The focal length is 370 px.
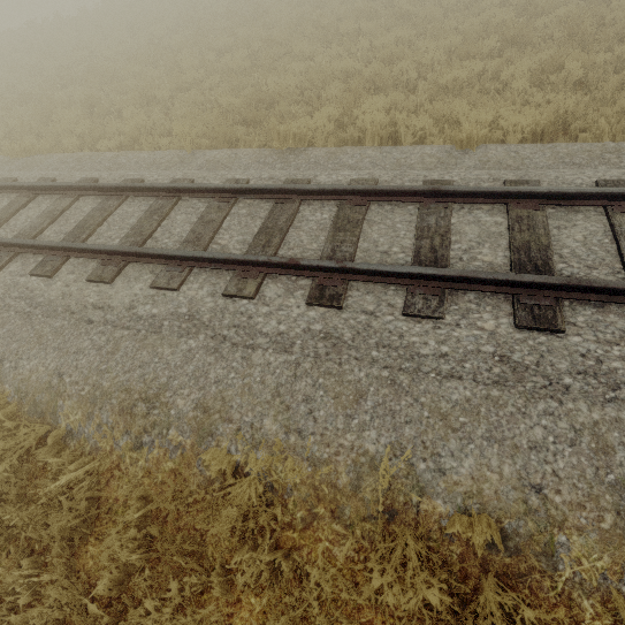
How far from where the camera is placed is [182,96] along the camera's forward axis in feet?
34.1

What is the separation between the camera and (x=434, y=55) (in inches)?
343

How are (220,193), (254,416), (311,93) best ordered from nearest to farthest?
(254,416) < (220,193) < (311,93)

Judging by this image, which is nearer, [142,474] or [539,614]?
[539,614]

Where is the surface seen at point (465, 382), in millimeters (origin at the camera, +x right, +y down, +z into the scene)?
(1451, 660, 3484)

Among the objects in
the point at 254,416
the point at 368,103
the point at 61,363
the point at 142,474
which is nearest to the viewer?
the point at 254,416

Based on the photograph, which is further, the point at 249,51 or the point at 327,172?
the point at 249,51

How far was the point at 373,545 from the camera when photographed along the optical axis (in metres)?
3.22

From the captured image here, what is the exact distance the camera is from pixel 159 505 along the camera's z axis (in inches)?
136

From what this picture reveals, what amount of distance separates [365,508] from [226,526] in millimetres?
1165

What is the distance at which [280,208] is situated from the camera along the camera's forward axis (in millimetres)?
5405

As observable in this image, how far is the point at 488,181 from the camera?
16.6 ft

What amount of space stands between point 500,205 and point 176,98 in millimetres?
9868

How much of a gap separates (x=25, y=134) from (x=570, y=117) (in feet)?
43.9

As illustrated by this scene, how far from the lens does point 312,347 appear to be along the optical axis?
3.97 m

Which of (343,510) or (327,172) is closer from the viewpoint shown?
(343,510)

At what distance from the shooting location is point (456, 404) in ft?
11.0

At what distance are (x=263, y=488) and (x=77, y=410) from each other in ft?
7.93

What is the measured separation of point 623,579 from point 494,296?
241cm

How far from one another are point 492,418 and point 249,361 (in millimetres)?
2441

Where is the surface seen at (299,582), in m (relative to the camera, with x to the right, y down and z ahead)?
(-0.10, 2.29, 3.22)

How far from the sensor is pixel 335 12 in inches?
535

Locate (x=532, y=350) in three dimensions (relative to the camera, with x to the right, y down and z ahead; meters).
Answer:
(2.06, 0.35, 3.42)
